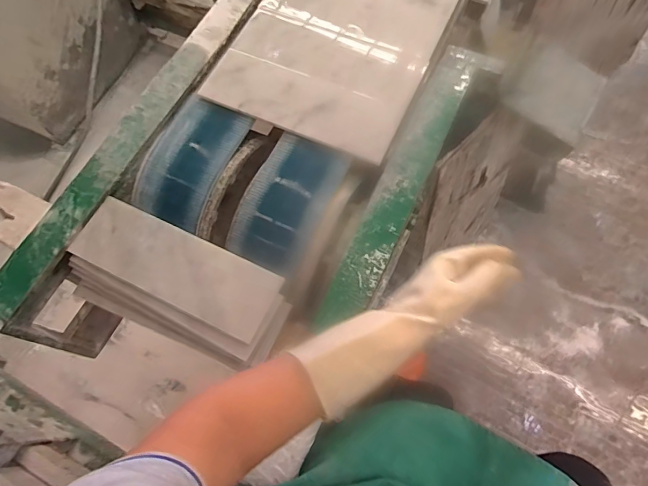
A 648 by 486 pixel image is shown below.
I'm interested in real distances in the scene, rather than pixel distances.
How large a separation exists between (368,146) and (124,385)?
1032 millimetres

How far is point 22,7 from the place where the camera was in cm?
116.7

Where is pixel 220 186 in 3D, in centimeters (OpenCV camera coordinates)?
(-15.0, -8.1, 61.8)

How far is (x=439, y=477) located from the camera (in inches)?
21.85

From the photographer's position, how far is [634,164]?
4.476ft

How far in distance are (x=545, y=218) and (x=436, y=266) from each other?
1074 mm

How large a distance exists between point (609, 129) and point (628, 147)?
88 millimetres

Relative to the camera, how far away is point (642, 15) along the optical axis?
1.303m

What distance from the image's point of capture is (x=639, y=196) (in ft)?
4.366

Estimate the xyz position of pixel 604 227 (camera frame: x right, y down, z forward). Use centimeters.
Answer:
(88.0, -4.8, 133.8)

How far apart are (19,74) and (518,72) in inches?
55.62

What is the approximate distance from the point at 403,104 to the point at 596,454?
1057 millimetres

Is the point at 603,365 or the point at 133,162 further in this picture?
the point at 603,365

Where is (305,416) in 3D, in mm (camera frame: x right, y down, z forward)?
(-17, 157, 386)

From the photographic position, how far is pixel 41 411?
1.014m

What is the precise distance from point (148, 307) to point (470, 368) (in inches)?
35.59

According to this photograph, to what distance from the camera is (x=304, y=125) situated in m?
0.632

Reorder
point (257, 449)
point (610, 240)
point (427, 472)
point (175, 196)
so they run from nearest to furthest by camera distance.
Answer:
point (257, 449)
point (427, 472)
point (175, 196)
point (610, 240)

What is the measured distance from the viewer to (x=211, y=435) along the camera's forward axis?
33.3 cm

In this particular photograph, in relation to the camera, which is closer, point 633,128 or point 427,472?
point 427,472

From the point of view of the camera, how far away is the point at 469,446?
57.4cm

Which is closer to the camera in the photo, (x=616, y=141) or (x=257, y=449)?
(x=257, y=449)

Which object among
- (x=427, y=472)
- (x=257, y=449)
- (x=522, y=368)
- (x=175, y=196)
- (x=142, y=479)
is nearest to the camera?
(x=142, y=479)
